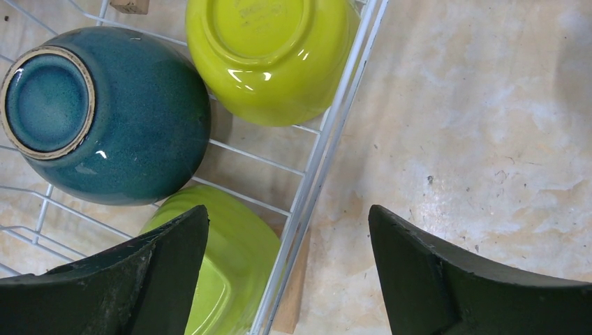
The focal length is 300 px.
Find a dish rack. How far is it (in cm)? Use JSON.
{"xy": [292, 241], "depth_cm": 21.9}
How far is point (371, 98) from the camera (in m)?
0.219
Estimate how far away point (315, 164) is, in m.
0.226
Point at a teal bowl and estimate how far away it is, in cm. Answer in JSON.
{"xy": [105, 118], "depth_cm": 15.6}
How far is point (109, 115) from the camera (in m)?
0.157
